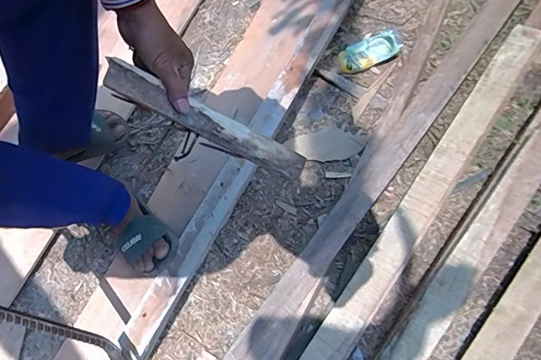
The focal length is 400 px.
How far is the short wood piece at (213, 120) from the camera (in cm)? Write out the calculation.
Endpoints: (106, 72), (307, 178)
True span ≈ 29.5 cm
Span in pixels = √((307 - 106)² + (178 - 72)²) = 227 px
Depth = focal length × true span / span in pixels = 400 × 29.5 / 227 = 52.0 cm
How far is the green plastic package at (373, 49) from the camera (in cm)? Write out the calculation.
Endpoints: (337, 66), (398, 37)
True span ≈ 16.9 cm
Span in pixels = √((398 - 337)² + (66 - 37)²) = 68 px
Depth = focal length × true span / span in pixels = 400 × 16.9 / 68 = 99.4 cm
